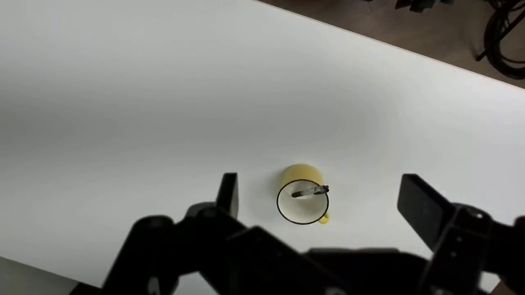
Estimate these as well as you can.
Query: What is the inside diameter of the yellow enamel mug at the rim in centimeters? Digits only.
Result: 8.5
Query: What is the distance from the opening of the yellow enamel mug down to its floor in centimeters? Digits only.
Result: 8.4
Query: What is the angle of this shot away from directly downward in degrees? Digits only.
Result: 23
